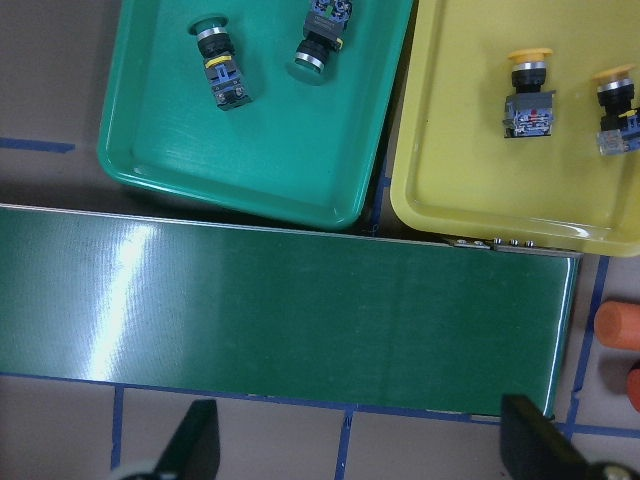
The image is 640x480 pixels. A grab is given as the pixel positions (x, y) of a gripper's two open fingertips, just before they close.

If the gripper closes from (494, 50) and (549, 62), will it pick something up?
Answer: Yes

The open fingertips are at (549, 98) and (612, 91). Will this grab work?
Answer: No

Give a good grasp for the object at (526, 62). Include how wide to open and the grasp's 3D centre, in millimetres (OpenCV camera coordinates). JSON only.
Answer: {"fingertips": [[489, 113], [558, 98]], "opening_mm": 67, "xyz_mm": [191, -127, 441]}

